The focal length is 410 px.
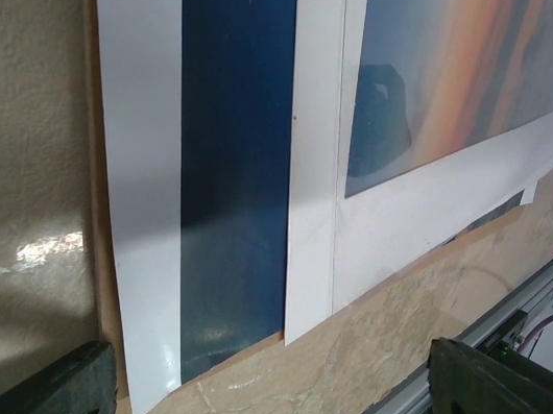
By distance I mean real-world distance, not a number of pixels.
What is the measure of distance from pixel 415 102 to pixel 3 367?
0.467ft

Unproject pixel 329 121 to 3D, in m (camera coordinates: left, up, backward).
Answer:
(-0.015, 0.024, -0.118)

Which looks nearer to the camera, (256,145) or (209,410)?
(256,145)

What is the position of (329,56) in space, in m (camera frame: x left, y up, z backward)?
(-0.014, 0.039, -0.108)

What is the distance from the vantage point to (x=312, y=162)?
11.9 cm

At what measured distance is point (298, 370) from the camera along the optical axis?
0.553 feet

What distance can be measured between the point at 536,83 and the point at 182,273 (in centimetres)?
22.0

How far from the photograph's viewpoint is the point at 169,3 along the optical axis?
76mm

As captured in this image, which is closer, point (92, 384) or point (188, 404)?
point (92, 384)

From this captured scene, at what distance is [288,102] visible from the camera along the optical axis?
10.5cm

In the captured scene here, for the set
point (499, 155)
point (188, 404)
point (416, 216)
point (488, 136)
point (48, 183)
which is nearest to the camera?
point (48, 183)

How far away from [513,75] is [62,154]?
0.663 ft

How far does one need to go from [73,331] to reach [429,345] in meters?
0.259

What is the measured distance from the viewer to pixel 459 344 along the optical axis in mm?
85

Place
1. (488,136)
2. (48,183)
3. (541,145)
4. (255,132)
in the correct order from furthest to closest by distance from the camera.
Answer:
(541,145), (488,136), (255,132), (48,183)

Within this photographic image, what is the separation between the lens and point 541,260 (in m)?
0.449

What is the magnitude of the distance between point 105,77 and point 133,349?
6.5 centimetres

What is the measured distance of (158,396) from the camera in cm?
11.2

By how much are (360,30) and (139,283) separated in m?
0.088

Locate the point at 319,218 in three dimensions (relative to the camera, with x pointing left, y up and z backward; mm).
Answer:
(-14, -4, -132)

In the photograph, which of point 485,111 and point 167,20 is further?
point 485,111

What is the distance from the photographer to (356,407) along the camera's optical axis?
0.760ft

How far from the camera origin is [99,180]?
8.0 centimetres
